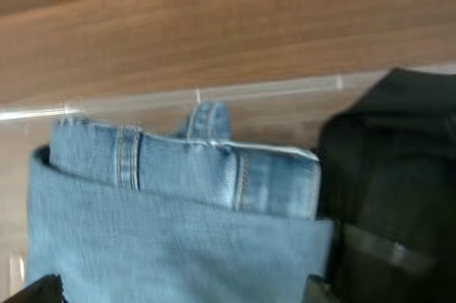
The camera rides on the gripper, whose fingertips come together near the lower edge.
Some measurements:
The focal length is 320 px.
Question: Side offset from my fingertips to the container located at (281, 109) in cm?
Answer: right by 9.5

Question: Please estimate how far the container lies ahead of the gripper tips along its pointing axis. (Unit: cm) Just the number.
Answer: 24.5

